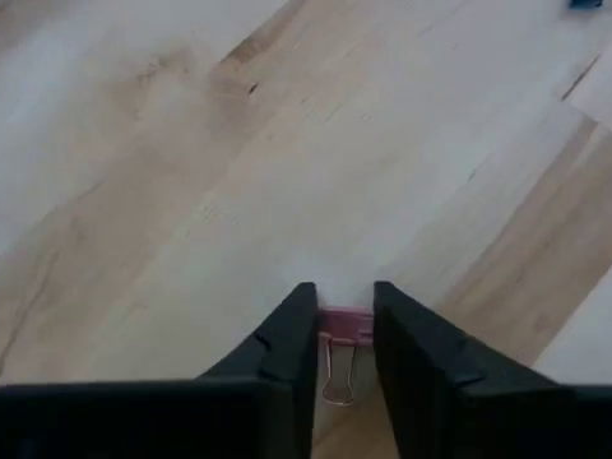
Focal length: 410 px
The z-distance from the camera to the small pink binder clip @ (343, 327) is 9.1 cm.
The depth of the surface at (199, 22) is 11.7 cm.
The surface at (578, 341) has a depth from the camera of 8.7 cm.
From the lens, the surface at (126, 125) is about 11.3 cm away.
In this image, the depth of the surface at (168, 144) is roughly 11.0 cm.
